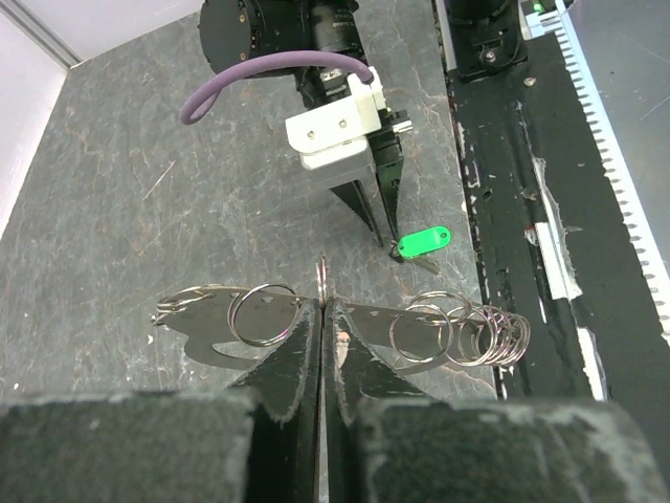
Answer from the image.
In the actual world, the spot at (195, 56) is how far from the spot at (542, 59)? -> 52.5 cm
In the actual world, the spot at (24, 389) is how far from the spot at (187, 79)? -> 48.7 cm
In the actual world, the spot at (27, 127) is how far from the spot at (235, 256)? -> 59.6 cm
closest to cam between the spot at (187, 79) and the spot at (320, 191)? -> the spot at (320, 191)
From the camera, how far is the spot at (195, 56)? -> 72.4 cm
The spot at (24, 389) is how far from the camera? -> 53.3 cm
